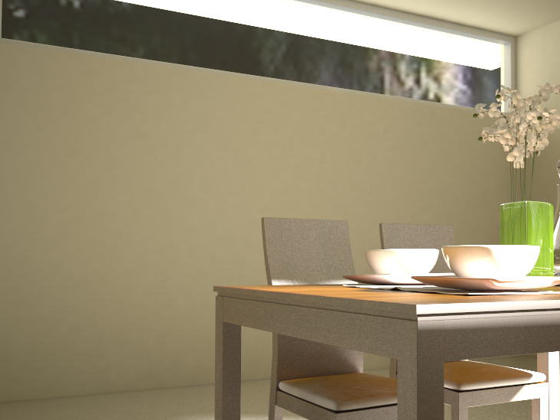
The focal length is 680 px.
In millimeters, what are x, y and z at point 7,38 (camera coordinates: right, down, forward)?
(-1719, -1080, 4450)

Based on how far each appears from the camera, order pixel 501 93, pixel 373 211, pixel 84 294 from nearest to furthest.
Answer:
pixel 501 93
pixel 84 294
pixel 373 211

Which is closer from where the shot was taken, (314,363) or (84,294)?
(314,363)

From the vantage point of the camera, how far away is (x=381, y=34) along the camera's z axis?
5.72 metres

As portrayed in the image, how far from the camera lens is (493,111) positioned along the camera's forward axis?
204cm

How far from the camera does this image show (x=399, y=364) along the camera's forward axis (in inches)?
47.0

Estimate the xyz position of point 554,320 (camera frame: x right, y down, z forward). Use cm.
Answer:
(54, 22, 130)

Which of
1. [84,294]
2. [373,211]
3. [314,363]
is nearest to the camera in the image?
[314,363]

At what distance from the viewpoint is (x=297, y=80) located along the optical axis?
535cm

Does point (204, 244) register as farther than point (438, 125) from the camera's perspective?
No

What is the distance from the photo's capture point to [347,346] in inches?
53.4

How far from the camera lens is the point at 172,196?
472 centimetres

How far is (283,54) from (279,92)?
36 cm

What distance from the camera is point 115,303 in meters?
4.50

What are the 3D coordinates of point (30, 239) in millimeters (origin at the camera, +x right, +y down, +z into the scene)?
(-1545, 183, 4310)

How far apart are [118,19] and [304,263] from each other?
3.06 m

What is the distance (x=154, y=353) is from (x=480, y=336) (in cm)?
366

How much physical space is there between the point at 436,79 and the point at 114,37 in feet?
9.10

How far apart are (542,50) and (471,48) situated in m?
0.63

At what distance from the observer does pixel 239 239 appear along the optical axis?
4.92 m

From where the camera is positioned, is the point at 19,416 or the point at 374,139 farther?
the point at 374,139

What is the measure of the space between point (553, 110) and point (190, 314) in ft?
10.5

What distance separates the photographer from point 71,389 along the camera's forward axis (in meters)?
4.35
